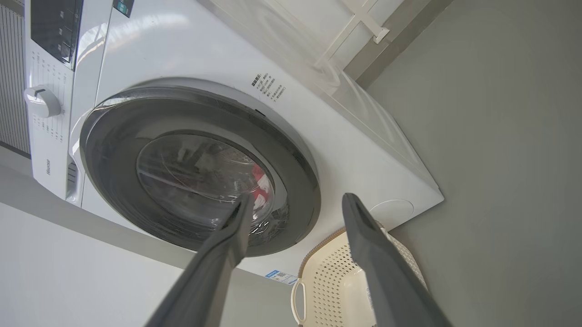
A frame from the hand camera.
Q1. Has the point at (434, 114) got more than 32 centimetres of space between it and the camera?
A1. yes

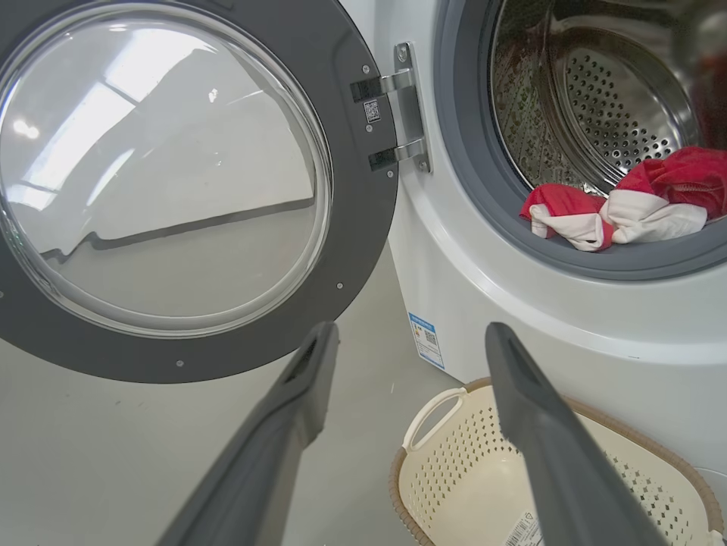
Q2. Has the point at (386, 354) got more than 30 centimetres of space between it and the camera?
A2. yes

